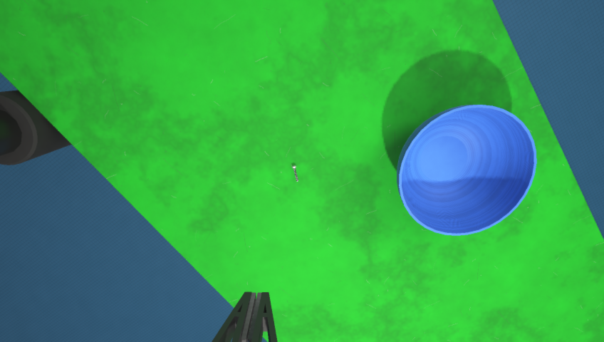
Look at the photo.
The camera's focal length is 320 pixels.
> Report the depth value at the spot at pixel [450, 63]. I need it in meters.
0.407
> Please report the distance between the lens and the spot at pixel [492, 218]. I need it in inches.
16.2
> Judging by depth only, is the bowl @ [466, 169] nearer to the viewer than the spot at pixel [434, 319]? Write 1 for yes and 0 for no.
1
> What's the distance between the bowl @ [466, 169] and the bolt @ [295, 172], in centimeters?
23.7
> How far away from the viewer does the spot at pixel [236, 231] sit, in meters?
0.473
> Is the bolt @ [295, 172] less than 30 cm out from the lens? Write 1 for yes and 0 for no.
0
